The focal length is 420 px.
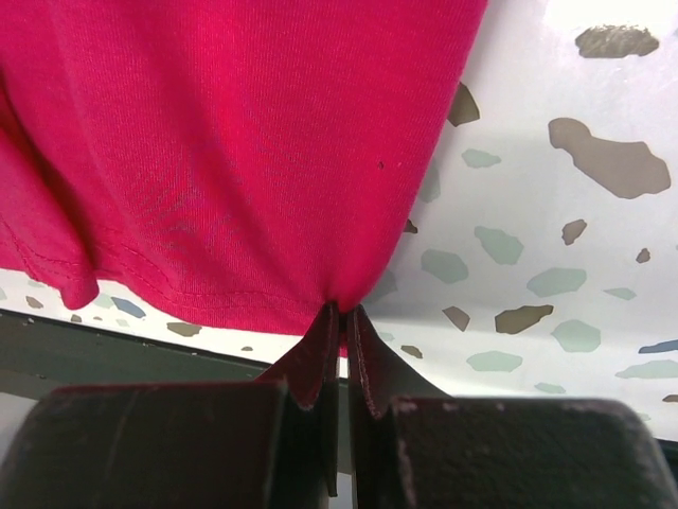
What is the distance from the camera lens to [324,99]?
0.094 m

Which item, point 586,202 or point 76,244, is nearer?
point 586,202

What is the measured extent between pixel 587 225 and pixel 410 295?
0.183ft

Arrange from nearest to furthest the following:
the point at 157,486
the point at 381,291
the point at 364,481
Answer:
the point at 157,486 → the point at 364,481 → the point at 381,291

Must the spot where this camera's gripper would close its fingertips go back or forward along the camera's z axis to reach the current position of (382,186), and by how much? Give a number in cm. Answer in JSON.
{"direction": "back", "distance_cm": 4.5}

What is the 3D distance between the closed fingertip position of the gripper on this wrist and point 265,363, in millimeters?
66

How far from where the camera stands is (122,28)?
0.093 meters

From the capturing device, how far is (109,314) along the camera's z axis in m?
0.192

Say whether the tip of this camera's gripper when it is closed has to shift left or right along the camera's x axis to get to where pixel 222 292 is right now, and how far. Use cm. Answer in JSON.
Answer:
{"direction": "left", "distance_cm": 4.4}

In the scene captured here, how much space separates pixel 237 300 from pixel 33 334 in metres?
0.149

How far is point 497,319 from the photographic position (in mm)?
137

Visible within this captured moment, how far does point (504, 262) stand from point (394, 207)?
3.8cm

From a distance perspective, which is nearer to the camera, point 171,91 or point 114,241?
point 171,91

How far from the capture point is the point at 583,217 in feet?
0.336

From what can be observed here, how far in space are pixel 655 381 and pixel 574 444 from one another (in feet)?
0.482

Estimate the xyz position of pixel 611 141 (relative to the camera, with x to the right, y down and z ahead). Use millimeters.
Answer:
(56, -25, 87)

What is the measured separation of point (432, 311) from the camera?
14.1cm

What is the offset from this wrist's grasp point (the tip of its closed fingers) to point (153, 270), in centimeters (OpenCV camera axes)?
(-7.0, -1.4, 0.2)

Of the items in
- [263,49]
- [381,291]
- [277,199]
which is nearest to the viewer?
[263,49]

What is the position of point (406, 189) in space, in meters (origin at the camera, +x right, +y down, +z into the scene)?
(0.014, -0.018, 0.102)

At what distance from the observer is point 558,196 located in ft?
0.327

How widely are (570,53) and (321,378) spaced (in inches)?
3.04

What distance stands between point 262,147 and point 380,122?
0.105ft

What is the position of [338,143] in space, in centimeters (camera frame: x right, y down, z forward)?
(-0.2, -2.9, 10.2)

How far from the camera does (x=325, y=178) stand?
0.109 metres

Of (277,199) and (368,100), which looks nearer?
(368,100)

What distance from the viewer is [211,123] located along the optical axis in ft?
0.356
